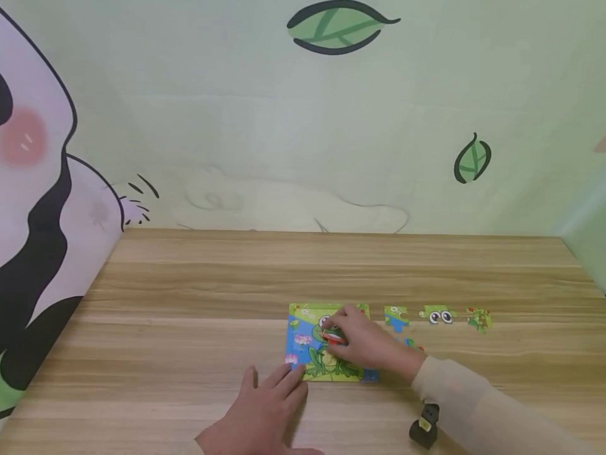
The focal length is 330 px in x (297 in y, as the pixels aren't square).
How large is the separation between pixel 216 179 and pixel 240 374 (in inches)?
15.08

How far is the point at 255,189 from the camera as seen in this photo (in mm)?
649

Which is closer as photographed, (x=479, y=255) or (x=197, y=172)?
(x=197, y=172)

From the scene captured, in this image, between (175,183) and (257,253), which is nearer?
(175,183)

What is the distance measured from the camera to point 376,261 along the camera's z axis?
68.6 cm

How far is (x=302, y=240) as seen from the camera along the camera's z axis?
733 millimetres

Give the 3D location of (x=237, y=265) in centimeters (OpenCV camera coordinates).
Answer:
(-13.5, 8.8, 68.2)

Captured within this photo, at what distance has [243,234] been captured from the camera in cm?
75.5

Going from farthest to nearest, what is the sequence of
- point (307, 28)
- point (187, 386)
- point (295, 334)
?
1. point (295, 334)
2. point (187, 386)
3. point (307, 28)

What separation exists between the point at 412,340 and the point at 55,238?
619 mm

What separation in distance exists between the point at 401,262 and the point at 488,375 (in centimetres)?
26.5

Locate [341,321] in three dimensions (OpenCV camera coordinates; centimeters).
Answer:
(6.1, 16.4, 51.2)

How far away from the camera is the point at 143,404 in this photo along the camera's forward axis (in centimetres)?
49.1

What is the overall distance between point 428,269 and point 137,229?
2.118 ft

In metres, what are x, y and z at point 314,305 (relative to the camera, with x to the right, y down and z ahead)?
(0.021, 0.162, 0.606)

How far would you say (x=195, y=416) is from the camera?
1.568 ft

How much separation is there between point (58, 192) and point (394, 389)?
64.1cm

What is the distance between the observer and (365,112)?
57.1cm

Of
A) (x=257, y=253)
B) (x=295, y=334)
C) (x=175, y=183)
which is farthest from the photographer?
(x=257, y=253)

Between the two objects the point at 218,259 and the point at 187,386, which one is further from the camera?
the point at 218,259

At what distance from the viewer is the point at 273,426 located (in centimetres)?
39.2

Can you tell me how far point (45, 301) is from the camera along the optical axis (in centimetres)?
52.2

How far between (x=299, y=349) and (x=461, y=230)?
1.521 feet
